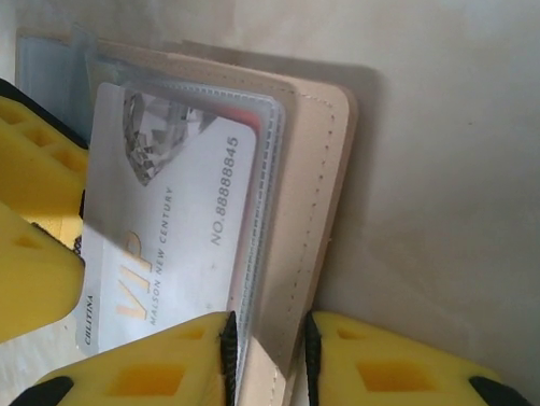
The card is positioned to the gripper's left.
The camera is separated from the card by 10.2 centimeters.
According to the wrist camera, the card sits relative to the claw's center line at 2.8 centimeters up.
